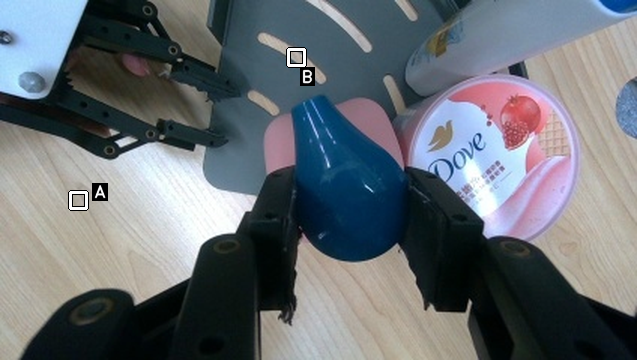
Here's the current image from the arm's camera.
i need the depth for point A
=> about 9.1 inches
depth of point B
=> about 9.1 inches
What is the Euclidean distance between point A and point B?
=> about 7.3 inches
